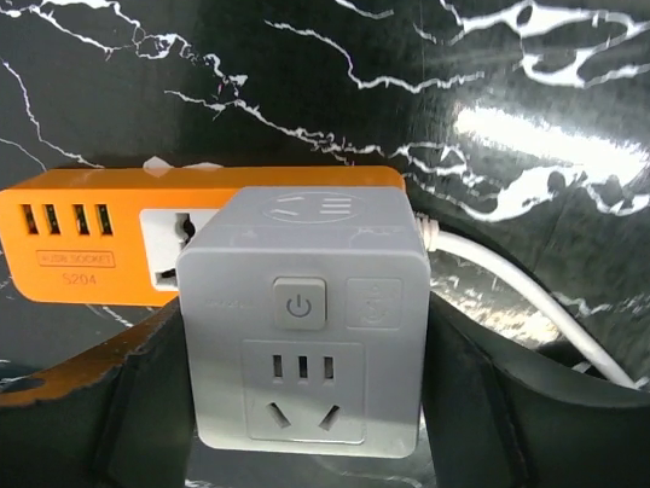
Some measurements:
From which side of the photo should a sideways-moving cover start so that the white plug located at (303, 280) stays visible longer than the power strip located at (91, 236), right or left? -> left
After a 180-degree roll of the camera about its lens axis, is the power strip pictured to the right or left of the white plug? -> right
